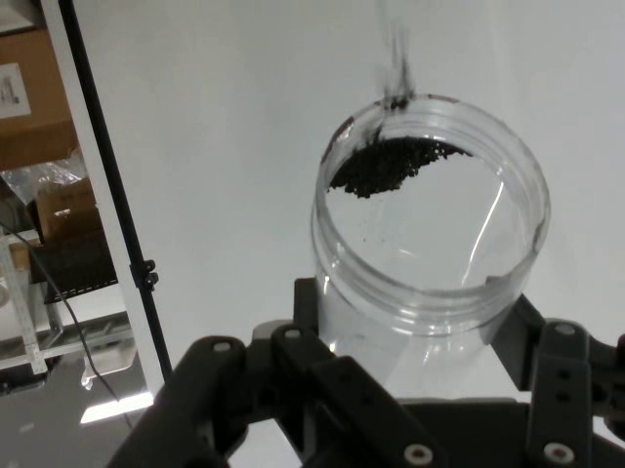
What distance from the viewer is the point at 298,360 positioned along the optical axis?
0.424 ft

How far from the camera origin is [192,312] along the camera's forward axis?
3.372 feet

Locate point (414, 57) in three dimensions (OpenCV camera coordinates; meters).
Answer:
(0.164, -0.287, 0.962)

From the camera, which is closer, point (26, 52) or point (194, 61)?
point (194, 61)

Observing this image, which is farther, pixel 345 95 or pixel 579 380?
pixel 345 95

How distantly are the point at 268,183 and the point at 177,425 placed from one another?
89.2 centimetres

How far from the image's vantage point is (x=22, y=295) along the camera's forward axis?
9.056 feet

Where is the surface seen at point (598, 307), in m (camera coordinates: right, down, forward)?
(0.500, 0.131, 1.046)

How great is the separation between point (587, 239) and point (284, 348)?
1.007 meters

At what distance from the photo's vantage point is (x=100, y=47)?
942 mm

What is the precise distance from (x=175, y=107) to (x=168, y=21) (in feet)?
0.434

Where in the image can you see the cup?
(429, 243)

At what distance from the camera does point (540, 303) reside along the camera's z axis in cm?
104.2

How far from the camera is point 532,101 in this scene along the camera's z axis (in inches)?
38.49

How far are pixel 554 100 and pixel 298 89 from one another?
420 millimetres

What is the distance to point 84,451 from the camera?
9.457 feet

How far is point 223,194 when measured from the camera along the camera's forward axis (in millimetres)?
991

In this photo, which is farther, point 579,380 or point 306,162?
point 306,162
